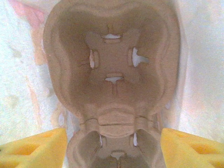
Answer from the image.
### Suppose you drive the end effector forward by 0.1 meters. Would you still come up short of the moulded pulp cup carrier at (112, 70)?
No

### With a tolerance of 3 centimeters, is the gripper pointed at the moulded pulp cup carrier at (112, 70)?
Yes

